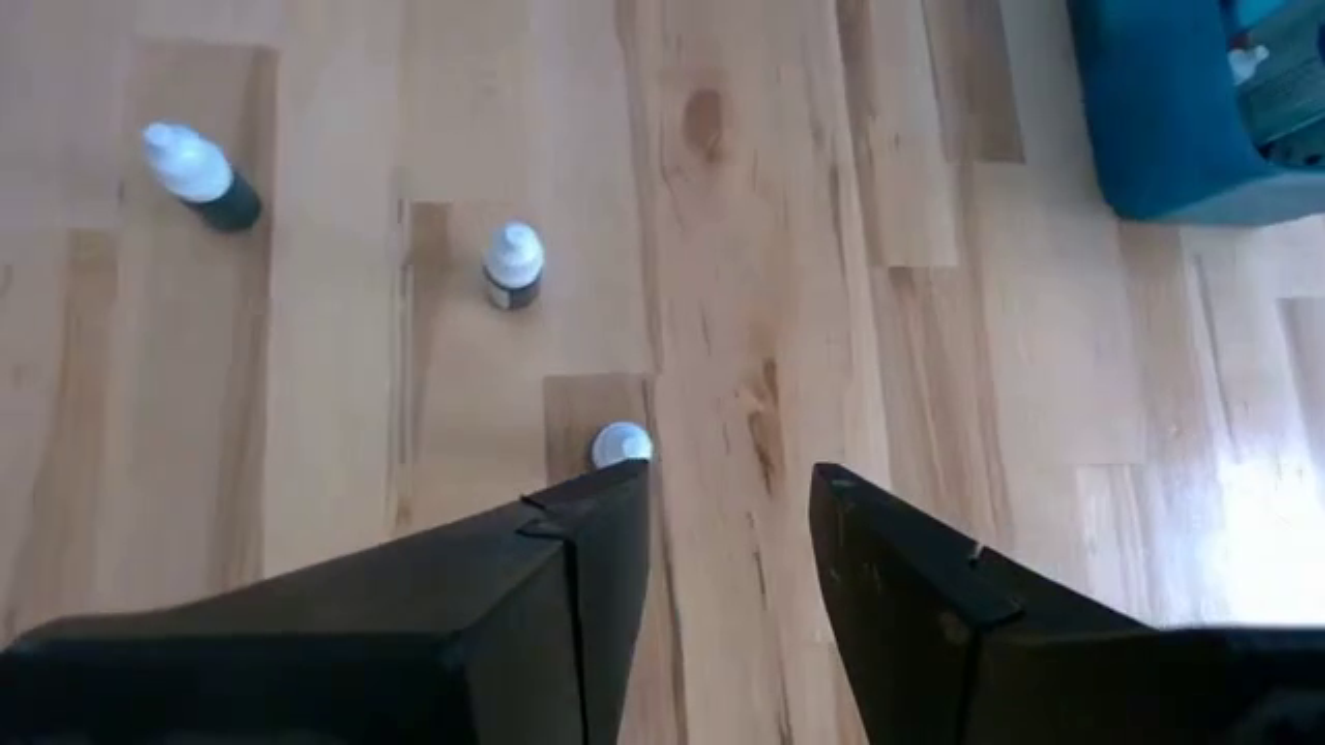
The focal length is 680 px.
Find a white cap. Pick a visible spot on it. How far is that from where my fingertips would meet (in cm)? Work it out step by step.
Where the fingertips would meet: at (740, 490), depth ≈ 10.9 cm
White cap: at (187, 158), depth ≈ 18.4 cm
Ahead = object depth − fingertip depth = 18.4 − 10.9 = 7.5 cm
Right of the fingertips ≈ -14.6 cm
Down from the fingertips ≈ -7.9 cm
Distance = √(ahead² + right² + down²) = √(7.5² + (-14.6)² + (-7.9)²) = 18.2 cm
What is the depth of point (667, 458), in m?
0.243
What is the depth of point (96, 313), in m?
0.209
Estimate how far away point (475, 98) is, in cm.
25.0
